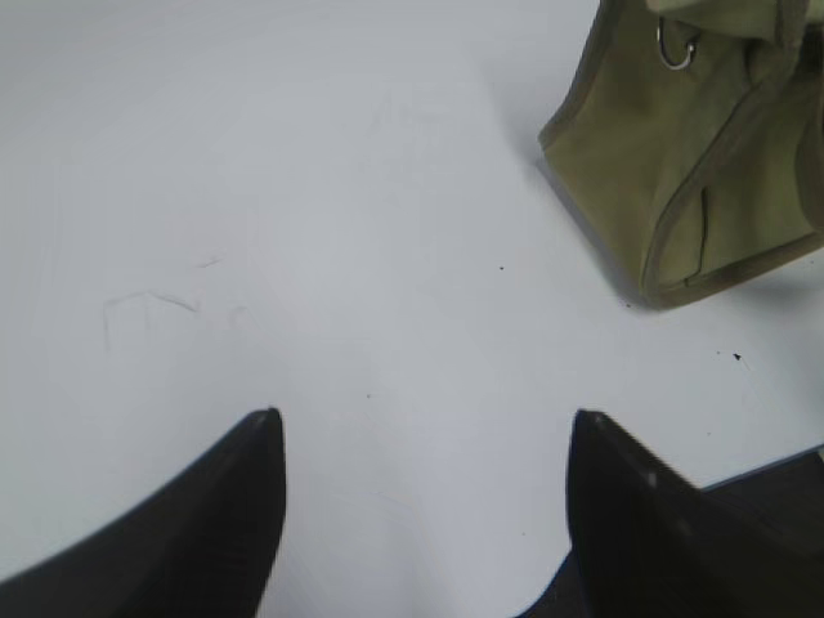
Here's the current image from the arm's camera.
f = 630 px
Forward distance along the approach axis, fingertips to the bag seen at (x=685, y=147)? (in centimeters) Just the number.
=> 23.9
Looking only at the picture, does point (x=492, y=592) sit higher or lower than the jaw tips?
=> lower
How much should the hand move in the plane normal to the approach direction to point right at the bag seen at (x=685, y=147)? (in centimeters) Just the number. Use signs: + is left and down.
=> (-14.0, -2.2)
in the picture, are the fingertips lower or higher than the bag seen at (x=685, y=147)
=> lower
